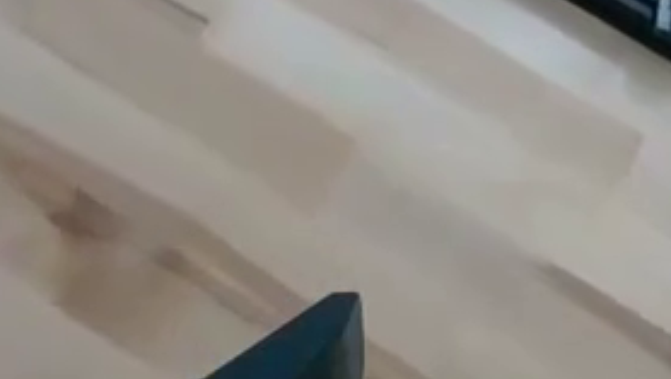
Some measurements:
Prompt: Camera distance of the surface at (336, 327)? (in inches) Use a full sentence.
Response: The distance from the camera to the surface at (336, 327) is 3.7 inches.

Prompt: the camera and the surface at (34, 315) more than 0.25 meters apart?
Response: Yes

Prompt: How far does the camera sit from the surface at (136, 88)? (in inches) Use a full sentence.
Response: Looking through the camera, the surface at (136, 88) is about 14.8 inches away.

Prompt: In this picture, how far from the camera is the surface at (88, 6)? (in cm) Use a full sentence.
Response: Relative to the camera, the surface at (88, 6) sits at a depth of 39.6 centimeters.

